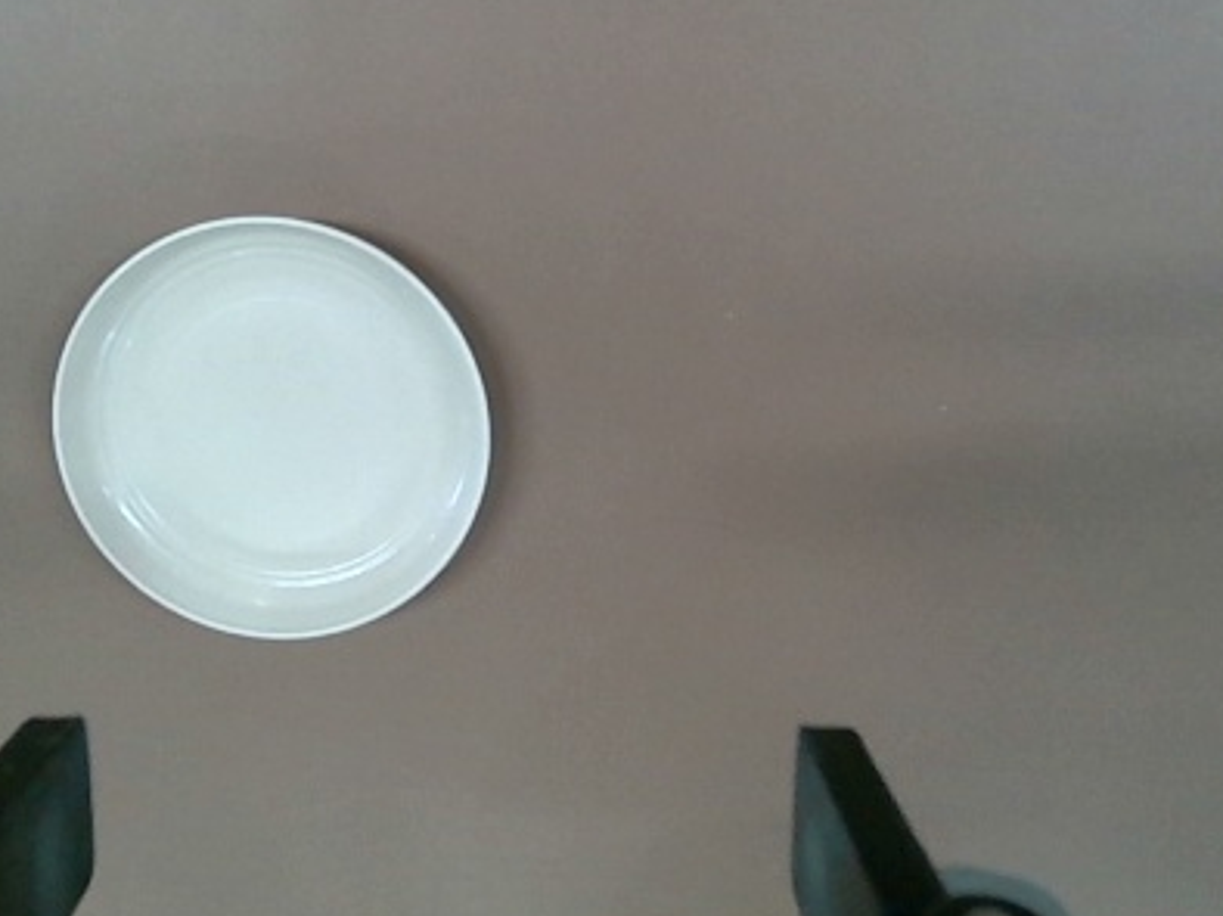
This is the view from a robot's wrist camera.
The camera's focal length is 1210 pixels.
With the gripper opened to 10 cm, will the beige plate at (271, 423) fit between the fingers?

no

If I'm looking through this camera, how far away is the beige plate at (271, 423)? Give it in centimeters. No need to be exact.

56 cm.

